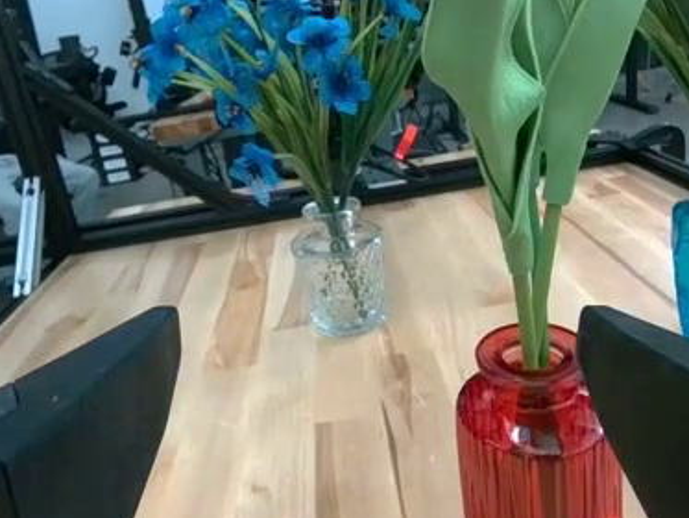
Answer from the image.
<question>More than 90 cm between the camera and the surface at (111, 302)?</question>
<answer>no</answer>
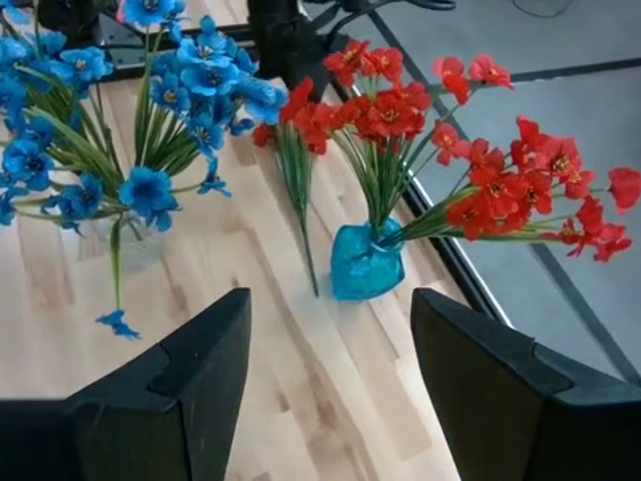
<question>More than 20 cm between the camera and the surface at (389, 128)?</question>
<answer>yes</answer>
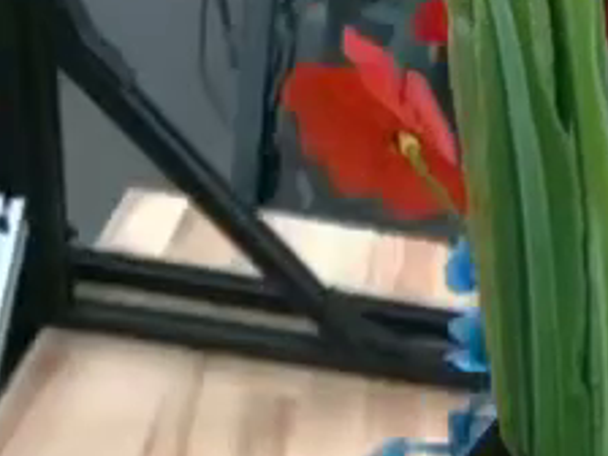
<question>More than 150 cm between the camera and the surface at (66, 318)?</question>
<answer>no</answer>
